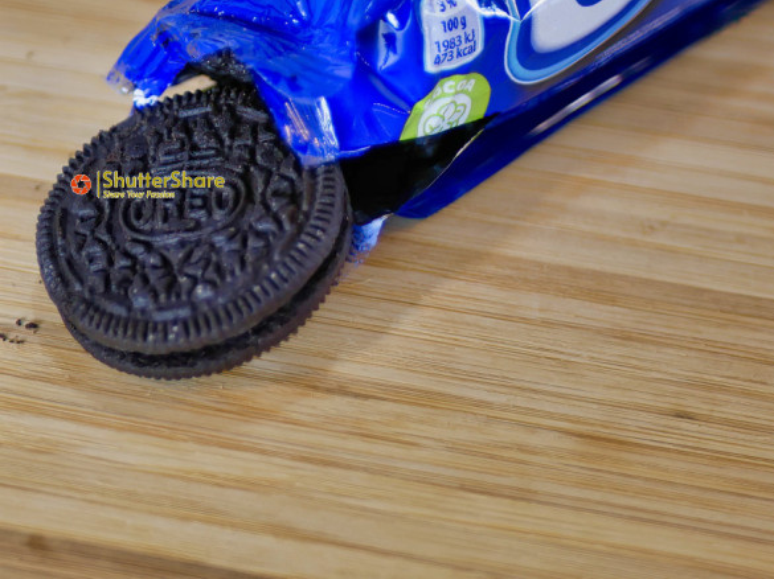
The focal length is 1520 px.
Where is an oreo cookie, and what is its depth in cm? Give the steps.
Pixel: (189, 235)
Edge pixels: (49, 294), (343, 177)
Size in pixels = √((343 − 49)² + (294 − 177)²) = 316 px
True size ≈ 4.4 cm
Depth = focal length × true size / size in pixels = 1520 × 4.4 / 316 = 21.2 cm
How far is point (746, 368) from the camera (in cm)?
22.2
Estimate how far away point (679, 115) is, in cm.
25.4
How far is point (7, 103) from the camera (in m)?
0.250
